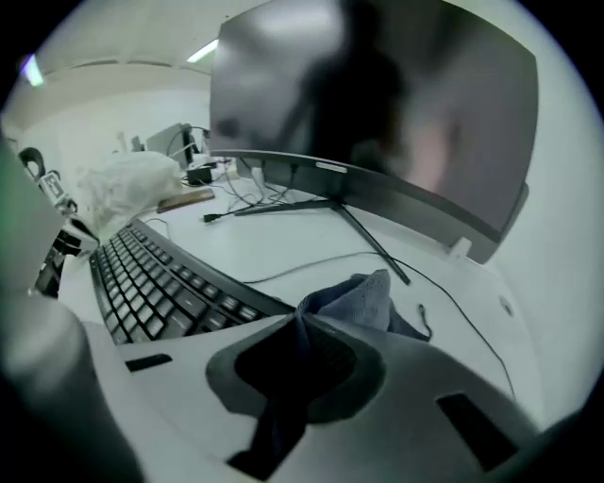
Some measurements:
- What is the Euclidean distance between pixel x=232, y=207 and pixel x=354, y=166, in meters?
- That's roughly 0.262 m.
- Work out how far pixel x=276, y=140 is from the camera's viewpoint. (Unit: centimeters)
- 21.1 cm or so.
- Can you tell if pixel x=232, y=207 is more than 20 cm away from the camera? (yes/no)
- yes
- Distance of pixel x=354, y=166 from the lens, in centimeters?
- Estimated at 18.5 cm.
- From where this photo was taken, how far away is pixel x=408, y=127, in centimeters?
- Looks like 12.6 cm.
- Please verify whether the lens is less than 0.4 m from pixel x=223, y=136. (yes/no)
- yes
